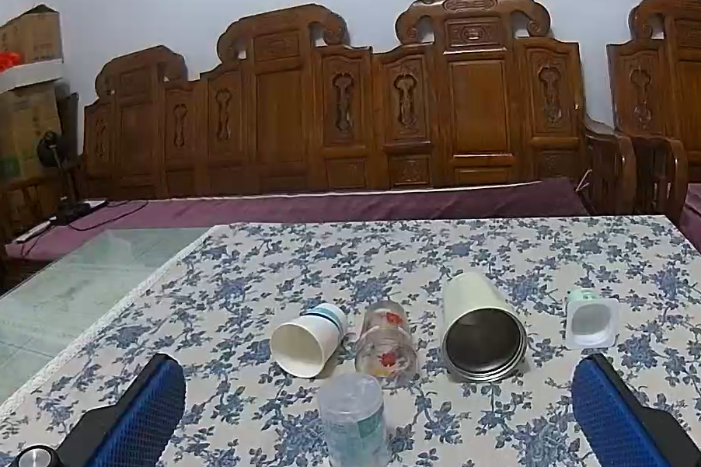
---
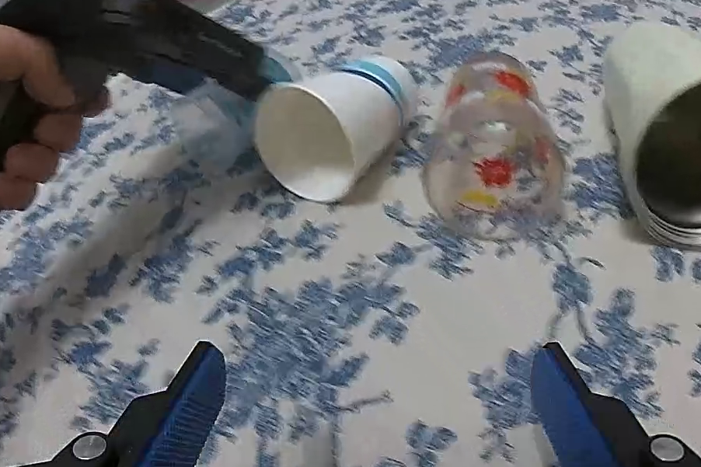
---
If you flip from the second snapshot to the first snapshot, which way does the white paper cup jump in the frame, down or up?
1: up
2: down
2: down
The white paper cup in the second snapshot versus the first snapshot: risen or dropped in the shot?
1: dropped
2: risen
2: risen
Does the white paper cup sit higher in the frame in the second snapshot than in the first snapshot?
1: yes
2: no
1: yes
